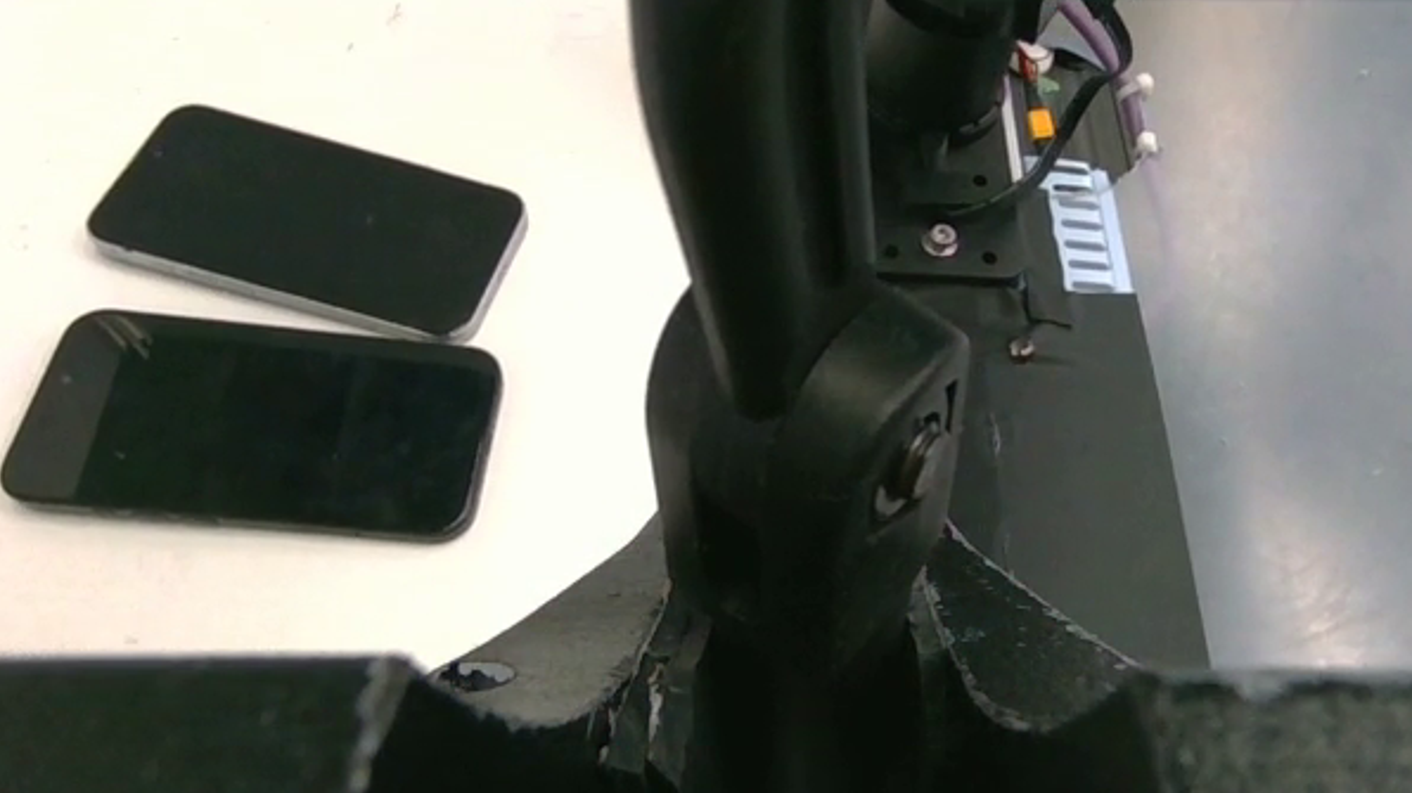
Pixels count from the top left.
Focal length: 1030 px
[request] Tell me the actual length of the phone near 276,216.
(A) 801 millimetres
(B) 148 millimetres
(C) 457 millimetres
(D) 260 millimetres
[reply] B
